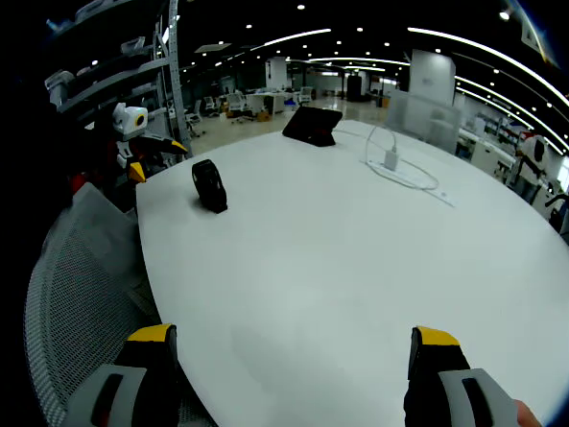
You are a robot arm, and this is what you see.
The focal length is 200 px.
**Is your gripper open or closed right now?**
The gripper is open, with its two yellow-tipped fingers wide apart.

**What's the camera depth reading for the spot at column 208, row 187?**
about 0.370 m

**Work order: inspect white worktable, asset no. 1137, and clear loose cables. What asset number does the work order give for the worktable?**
Asset no. 1137

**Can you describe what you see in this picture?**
A white table holds a small black object, a dark angled item and a white cable with a plug-like piece, with gripper fingers in the foreground and a large office with shelves, chairs and ceiling lights behind.

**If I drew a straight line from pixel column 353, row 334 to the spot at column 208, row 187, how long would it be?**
about 0.342 m

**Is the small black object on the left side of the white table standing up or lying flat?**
It is standing upright on the table.

